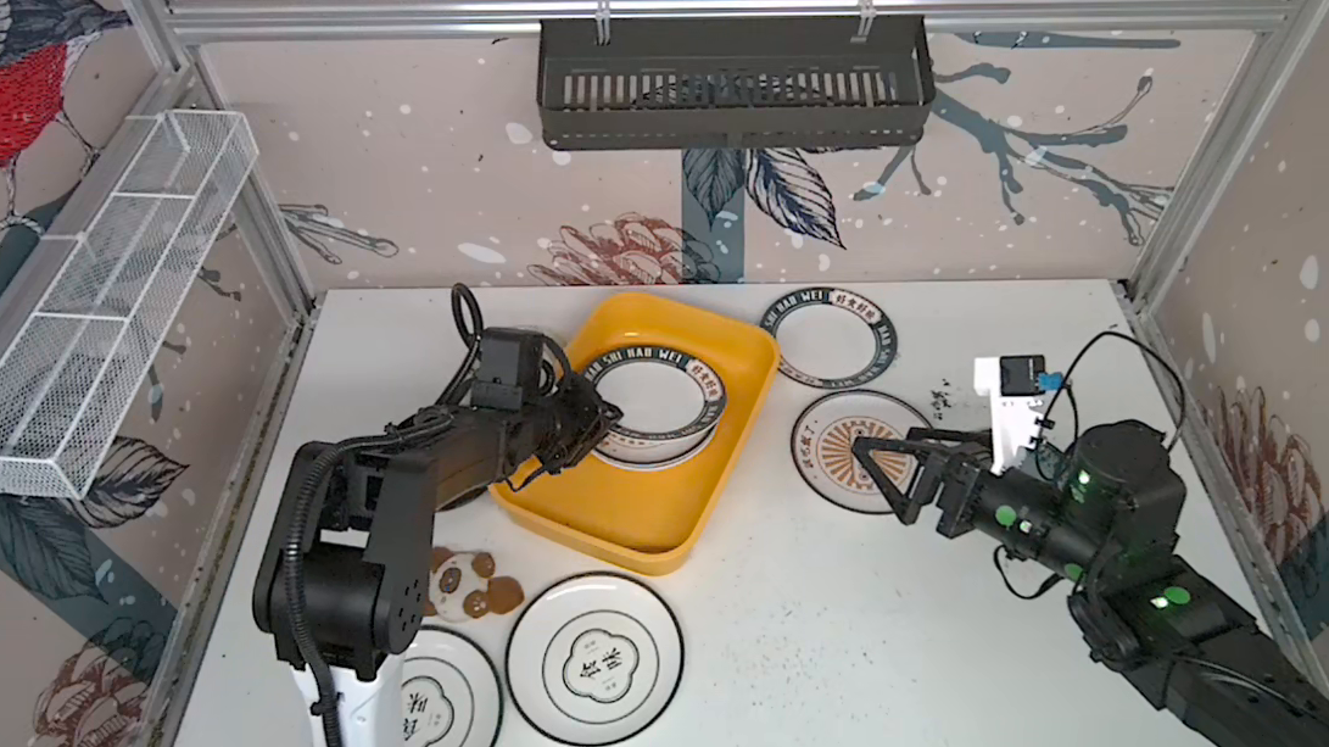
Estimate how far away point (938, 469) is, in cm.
65.1
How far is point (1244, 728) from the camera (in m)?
0.515
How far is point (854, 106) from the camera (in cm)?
93.9
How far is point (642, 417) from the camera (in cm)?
103.2
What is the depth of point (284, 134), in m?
1.073
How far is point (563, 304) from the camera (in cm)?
120.1
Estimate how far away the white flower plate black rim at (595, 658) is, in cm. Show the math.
True size ≈ 17.3 cm
Endpoints: (532, 721), (658, 595)
Apparent size = √((658 - 532)² + (721 - 595)²) = 178 px
Focal length ≈ 890 px
Depth = focal length × true size / apparent size = 890 × 17.3 / 178 = 86.5 cm
